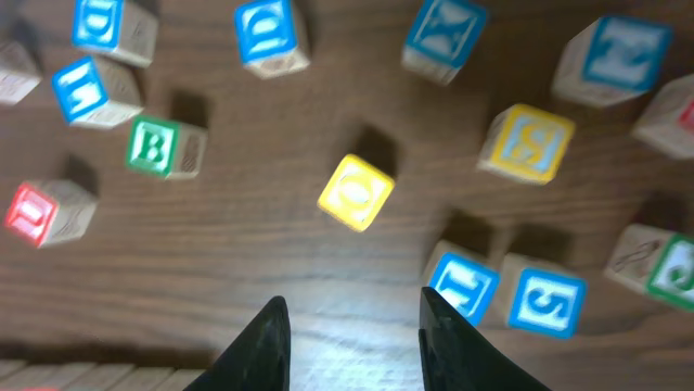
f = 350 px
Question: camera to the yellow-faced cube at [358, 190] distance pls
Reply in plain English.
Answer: The yellow-faced cube at [358, 190] is at a depth of 18.1 centimeters.

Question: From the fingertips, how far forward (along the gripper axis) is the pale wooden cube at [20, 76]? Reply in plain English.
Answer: Counting only the direction the gripper points, the pale wooden cube at [20, 76] is ahead of the jaw tips by 16.8 centimeters.

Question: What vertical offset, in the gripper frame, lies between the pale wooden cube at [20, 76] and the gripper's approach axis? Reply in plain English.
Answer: Measured in the wrist cam image, the pale wooden cube at [20, 76]'s vertical distance from the end effector's aim line is 4.6 centimeters up.

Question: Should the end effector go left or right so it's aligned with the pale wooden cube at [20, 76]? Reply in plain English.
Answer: With the gripper as reference, the pale wooden cube at [20, 76] sits to the left.

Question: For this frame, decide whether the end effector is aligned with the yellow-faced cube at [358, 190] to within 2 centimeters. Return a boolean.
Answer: true

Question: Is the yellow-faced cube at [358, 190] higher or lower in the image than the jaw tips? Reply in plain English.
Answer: The yellow-faced cube at [358, 190] is higher in the image.

